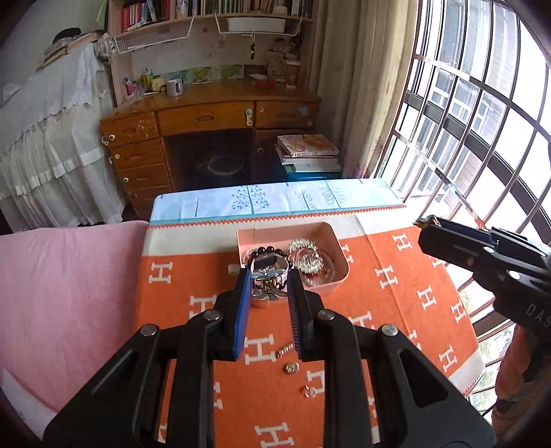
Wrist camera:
Distance from camera: which is greater, the spot at pixel (389, 303) or the spot at pixel (233, 316)?
the spot at pixel (389, 303)
Does the spot at pixel (410, 90) lie farther from the camera than the spot at pixel (246, 251)? Yes or no?
yes
I'd like the distance from the camera to the spot at pixel (189, 112).
88.6 centimetres
how far away is the spot at pixel (203, 76) from the camera in this shot
117.8 centimetres
Given 40 centimetres, is the spot at pixel (227, 107) nearer the camera than that? Yes or no?
no
Length of the straight line joining the spot at pixel (410, 90) and the spot at pixel (227, 107)?
86.6 centimetres
